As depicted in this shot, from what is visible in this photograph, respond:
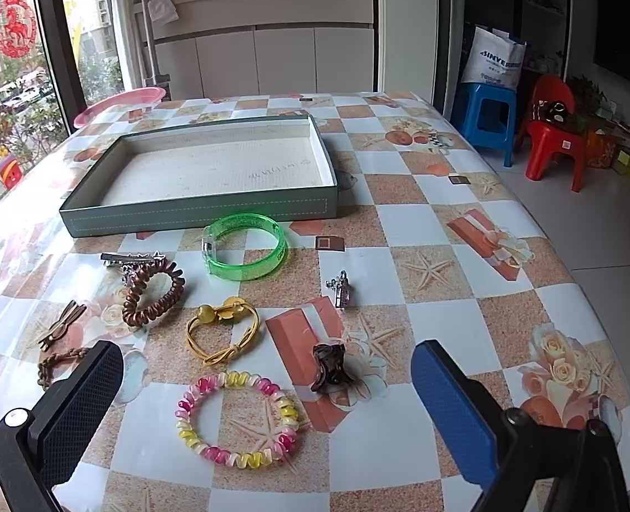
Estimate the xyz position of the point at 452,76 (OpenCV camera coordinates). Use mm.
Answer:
(692, -842, 1394)

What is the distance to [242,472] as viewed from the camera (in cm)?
15.8

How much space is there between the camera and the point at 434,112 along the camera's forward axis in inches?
23.29

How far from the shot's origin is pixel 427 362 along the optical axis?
102 mm

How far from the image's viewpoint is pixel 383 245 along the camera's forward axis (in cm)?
30.3

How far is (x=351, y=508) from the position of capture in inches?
5.72

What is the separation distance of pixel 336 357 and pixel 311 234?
0.142 m

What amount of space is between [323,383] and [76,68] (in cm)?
152.2

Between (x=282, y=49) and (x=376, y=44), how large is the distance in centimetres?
45.9

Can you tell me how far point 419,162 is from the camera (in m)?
0.427

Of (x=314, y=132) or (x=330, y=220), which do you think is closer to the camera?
(x=330, y=220)

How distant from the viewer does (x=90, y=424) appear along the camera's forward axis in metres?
0.073

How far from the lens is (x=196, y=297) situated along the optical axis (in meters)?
0.254

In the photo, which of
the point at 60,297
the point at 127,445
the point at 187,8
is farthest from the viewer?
the point at 187,8

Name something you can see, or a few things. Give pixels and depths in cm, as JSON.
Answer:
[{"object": "tray", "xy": [197, 215], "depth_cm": 30.8}]

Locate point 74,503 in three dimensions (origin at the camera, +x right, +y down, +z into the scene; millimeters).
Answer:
(-132, 150, 123)

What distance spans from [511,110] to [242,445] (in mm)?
1931

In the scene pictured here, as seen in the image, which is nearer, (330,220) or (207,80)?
(330,220)
